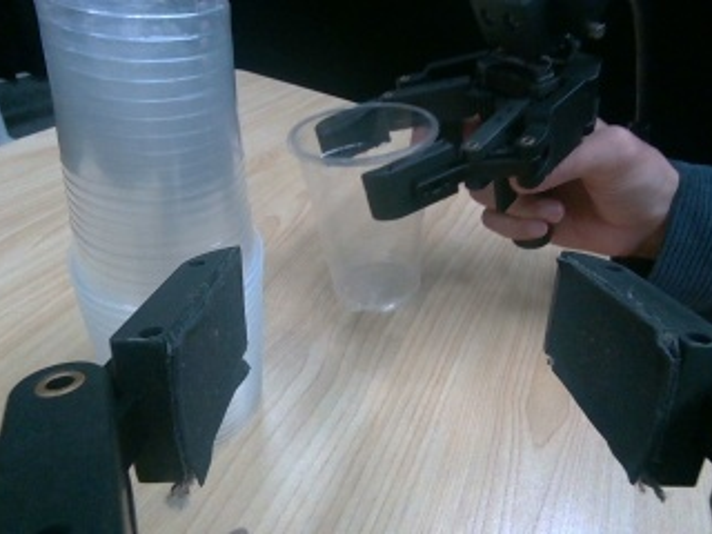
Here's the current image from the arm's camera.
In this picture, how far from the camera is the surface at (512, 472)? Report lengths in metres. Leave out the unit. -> 0.231
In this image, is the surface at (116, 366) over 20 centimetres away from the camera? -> No.
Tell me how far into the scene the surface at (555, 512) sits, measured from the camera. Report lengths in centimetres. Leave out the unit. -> 21.8
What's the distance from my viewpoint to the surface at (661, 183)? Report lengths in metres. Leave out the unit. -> 0.257
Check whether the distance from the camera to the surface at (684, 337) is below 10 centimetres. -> Yes.
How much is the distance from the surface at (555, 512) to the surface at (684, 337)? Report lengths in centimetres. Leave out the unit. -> 18.4
